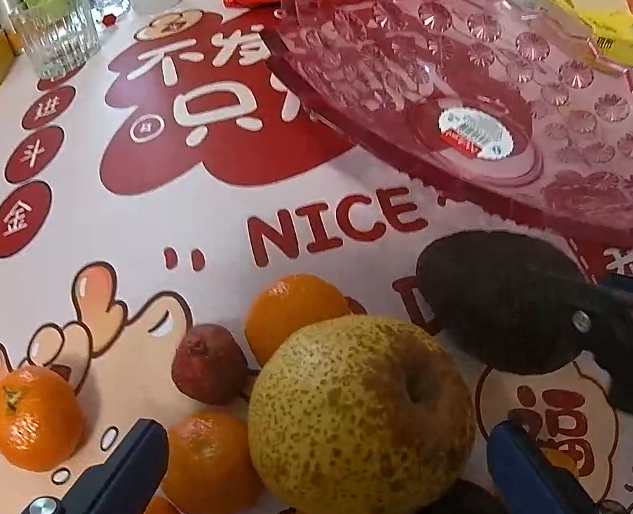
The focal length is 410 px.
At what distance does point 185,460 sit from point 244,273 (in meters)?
0.10

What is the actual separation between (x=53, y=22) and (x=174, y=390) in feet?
1.19

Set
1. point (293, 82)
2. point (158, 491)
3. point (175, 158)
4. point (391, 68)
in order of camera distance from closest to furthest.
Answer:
point (158, 491) → point (293, 82) → point (175, 158) → point (391, 68)

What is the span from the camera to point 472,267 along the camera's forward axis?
0.15m

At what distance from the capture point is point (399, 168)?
0.447ft

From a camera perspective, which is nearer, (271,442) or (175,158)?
(271,442)

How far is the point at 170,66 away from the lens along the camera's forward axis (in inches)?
11.97

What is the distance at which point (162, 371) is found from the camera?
0.16 m

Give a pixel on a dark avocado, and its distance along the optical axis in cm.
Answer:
[495, 300], 13.9 cm

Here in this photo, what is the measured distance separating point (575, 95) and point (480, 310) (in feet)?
0.77

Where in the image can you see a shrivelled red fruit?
[208,362]

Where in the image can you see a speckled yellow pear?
(359, 419)

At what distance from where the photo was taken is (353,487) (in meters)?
0.09

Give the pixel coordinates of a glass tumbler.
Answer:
[56, 31]

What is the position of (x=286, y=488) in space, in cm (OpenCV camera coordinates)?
(-0.8, 6.1, 9.4)

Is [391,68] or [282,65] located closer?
[282,65]

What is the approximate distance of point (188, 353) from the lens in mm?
144

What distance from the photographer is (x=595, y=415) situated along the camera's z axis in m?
0.15

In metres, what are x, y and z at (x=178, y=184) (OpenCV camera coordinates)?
(-0.080, -0.044, 0.224)

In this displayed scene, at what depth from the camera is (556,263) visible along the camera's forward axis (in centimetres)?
13.9

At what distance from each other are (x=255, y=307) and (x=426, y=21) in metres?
0.27
